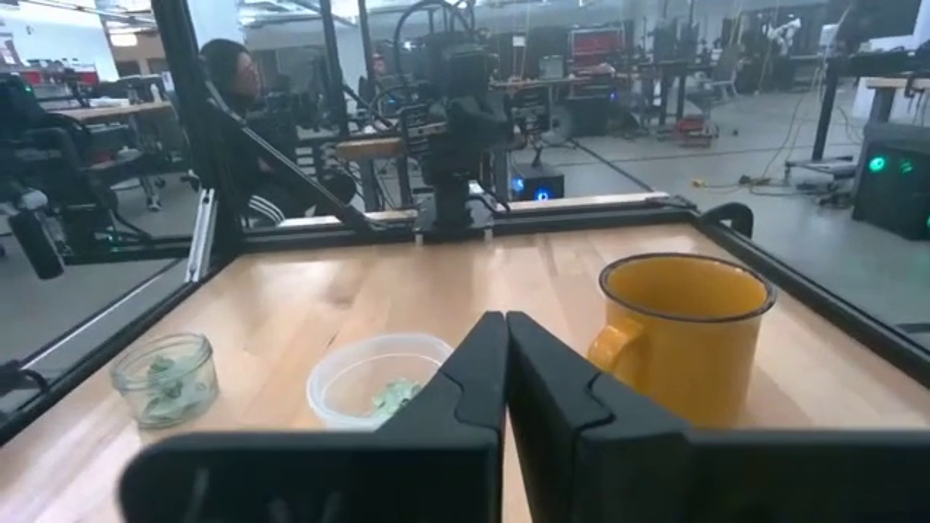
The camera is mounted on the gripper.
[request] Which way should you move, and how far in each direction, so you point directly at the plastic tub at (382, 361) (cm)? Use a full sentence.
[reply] To center the plastic tub at (382, 361) on the tool axis, the gripper moves 7.6cm left and 14.7cm down.
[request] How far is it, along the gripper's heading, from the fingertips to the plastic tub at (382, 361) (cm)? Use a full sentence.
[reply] Moving straight along its axis, the tool tip reaches the level of the plastic tub at (382, 361) after 22.5cm.
